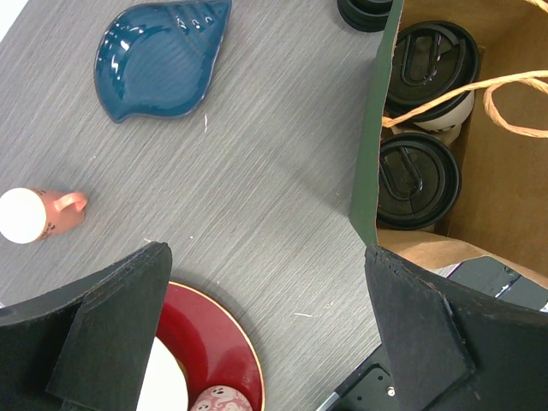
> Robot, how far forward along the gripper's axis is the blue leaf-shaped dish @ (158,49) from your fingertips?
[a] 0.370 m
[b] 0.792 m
a
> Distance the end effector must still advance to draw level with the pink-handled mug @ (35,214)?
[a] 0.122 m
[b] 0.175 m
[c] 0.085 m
b
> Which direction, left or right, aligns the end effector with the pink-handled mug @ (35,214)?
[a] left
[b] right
a
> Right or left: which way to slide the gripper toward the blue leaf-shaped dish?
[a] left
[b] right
a
